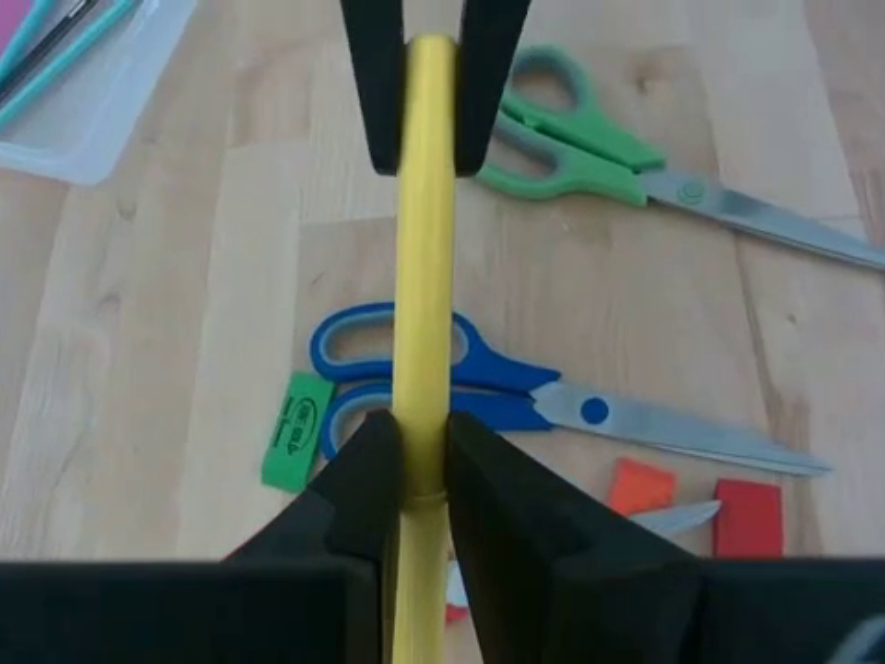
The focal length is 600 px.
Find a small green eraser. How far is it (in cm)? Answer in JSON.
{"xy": [288, 460], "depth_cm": 24.6}
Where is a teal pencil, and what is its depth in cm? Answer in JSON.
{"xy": [96, 30], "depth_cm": 35.7}
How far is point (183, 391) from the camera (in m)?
0.274
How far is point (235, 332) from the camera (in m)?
0.278
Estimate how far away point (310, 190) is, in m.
0.294
